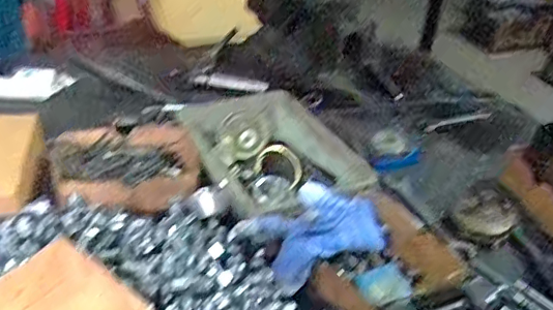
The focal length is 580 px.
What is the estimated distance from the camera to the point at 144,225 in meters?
0.646

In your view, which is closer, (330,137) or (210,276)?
(210,276)

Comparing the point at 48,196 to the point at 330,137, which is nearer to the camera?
the point at 48,196

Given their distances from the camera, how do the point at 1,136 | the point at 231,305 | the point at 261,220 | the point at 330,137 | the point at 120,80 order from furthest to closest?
the point at 120,80
the point at 330,137
the point at 1,136
the point at 261,220
the point at 231,305

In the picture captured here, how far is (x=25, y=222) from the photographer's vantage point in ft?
2.036

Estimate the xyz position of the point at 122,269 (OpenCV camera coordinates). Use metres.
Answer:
(-0.148, 0.110, 0.559)

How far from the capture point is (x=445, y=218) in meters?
0.734

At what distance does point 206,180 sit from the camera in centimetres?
76.2

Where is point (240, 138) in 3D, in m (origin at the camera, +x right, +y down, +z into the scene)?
(-0.052, -0.023, 0.850)

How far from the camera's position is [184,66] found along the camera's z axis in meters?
1.036

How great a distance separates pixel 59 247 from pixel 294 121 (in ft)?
1.423

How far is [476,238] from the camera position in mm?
722

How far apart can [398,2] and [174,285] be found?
642mm

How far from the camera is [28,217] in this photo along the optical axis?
2.079ft

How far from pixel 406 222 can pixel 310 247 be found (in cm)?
16.6

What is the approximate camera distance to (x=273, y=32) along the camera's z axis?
1.177 m

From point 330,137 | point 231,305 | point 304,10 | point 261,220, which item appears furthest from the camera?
point 304,10

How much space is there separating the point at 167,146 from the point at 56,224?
202 mm

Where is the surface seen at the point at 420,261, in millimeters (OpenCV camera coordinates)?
(172, 128, 695)

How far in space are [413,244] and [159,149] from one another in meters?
0.348

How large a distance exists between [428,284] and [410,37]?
52.0 centimetres

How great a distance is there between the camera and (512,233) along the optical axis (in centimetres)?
72.3

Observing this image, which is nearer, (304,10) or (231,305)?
(231,305)
